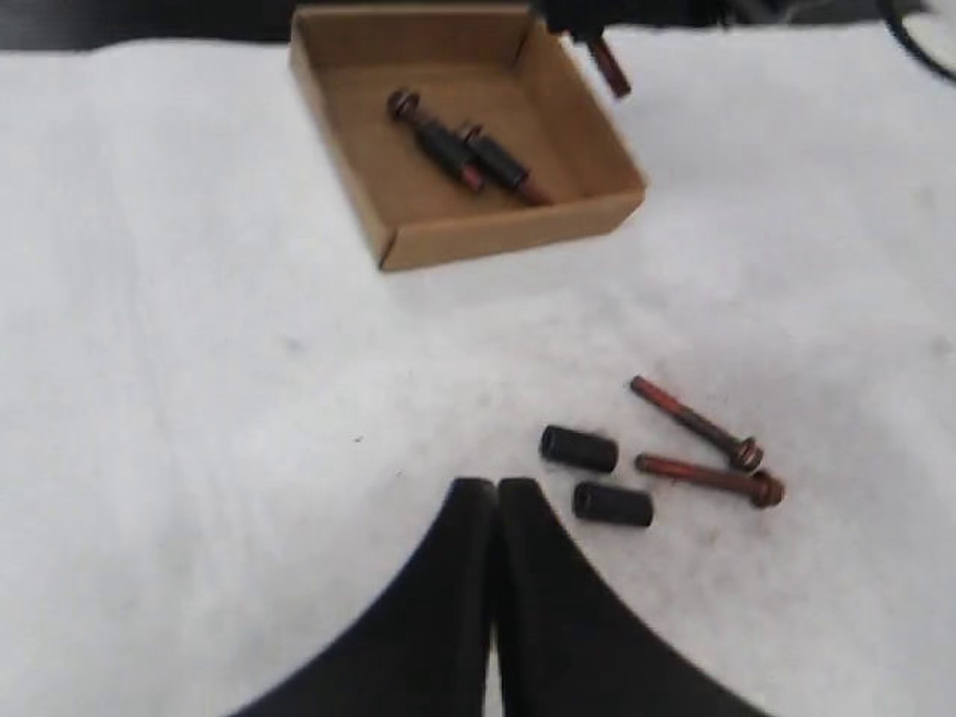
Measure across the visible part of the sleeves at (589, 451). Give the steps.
Real span ~ 3.8 cm
Opposite edges: (542, 440), (617, 458)
Apparent span = sqrt((617 - 542)**2 + (458 - 440)**2) = 77 px
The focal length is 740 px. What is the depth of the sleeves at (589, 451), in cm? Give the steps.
Depth = focal length * real span / apparent span = 740 * 3.8 / 77 = 36.5 cm
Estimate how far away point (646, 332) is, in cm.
41.7
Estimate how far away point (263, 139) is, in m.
0.386
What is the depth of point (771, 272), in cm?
47.9
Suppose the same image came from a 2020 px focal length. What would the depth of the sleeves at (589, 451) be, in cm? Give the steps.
Depth = focal length * real span / apparent span = 2020 * 3.8 / 77 = 99.7 cm
